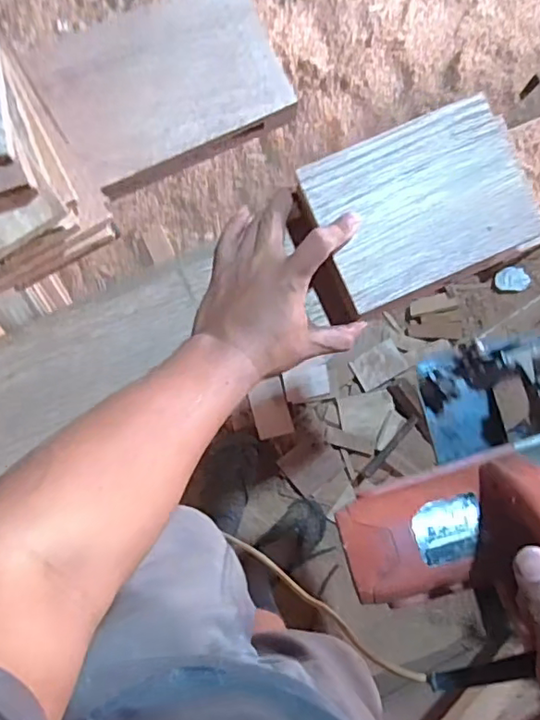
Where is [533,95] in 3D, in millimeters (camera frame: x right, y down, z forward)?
(526, -503, 1170)

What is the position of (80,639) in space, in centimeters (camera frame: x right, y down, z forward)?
(-9.2, 13.9, 27.3)

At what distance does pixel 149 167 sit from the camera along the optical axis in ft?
1.852

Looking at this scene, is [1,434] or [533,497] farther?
[1,434]

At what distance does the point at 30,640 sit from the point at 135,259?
46.35 inches

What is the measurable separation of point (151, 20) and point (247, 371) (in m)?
0.342

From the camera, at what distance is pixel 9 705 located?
20.3 centimetres

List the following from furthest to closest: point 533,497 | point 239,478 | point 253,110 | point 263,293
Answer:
point 239,478
point 253,110
point 263,293
point 533,497

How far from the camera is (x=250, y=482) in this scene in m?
1.286

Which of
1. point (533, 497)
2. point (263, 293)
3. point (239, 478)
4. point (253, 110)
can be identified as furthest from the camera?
point (239, 478)

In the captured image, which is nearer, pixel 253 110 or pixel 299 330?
pixel 299 330

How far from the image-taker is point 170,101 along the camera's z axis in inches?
22.47

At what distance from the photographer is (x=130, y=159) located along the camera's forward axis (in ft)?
1.841

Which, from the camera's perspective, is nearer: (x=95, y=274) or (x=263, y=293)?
(x=263, y=293)

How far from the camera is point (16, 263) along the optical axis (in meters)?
0.499

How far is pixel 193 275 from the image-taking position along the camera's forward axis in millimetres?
550

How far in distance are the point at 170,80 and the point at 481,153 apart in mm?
286

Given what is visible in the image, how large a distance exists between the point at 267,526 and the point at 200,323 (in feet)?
2.849

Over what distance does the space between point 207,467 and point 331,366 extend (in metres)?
0.355

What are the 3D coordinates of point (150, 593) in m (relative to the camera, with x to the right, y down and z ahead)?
(-0.124, 0.250, 0.584)

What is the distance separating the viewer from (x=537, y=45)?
136.7 cm

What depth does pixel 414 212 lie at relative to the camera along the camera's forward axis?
1.656ft

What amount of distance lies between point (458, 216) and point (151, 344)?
29.3 cm
